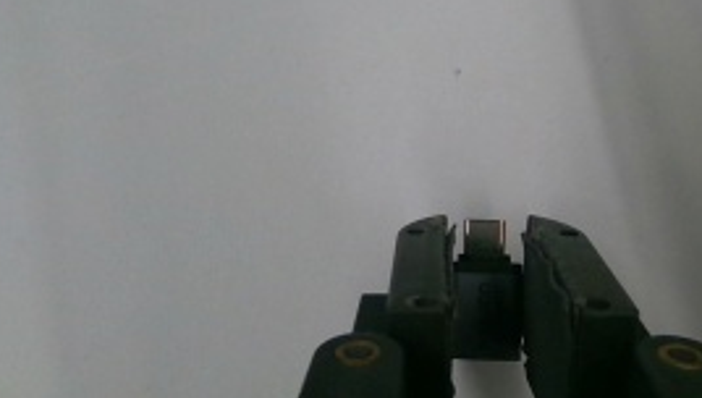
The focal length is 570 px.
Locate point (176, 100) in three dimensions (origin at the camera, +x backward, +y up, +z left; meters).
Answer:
(-0.143, 0.023, 0.041)

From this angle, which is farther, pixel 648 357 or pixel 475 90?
pixel 475 90

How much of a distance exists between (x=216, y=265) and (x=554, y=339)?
0.084m

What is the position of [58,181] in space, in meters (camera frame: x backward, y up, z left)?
(-0.146, 0.004, 0.069)

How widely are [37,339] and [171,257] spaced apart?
0.037 m

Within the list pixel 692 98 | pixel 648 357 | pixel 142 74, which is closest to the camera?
pixel 648 357

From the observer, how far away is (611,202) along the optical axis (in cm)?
11.8

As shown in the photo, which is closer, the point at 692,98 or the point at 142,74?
the point at 692,98

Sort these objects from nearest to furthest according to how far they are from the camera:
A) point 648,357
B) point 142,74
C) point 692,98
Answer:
point 648,357
point 692,98
point 142,74

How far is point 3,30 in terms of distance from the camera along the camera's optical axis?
155 mm

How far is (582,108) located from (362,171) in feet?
0.169

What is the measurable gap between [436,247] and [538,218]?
0.133 ft

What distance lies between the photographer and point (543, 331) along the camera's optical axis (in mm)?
78

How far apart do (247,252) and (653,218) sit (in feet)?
0.297

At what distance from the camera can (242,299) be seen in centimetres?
13.2

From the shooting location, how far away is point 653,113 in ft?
0.390

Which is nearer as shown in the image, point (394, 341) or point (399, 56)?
point (394, 341)

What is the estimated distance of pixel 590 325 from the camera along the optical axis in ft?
0.215

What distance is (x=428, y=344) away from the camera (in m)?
0.071

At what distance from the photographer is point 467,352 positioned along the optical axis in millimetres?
91

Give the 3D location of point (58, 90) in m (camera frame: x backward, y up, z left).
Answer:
(-0.150, 0.026, 0.070)

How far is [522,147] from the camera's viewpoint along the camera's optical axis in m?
0.124

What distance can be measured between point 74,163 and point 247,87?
45 mm
